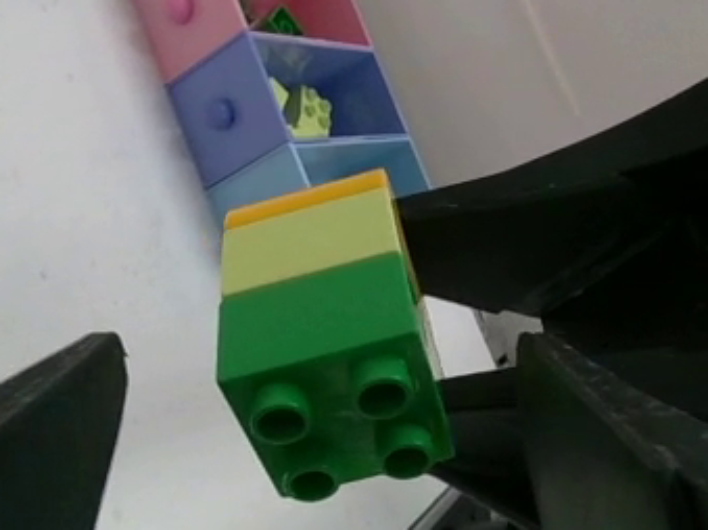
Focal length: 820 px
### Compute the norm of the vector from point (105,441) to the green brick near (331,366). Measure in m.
0.05 m

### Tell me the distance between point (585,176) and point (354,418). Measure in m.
0.08 m

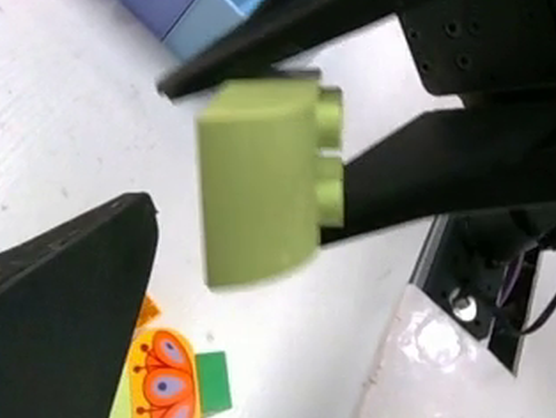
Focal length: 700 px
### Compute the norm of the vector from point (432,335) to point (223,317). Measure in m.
0.18 m

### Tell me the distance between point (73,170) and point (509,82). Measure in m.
0.33 m

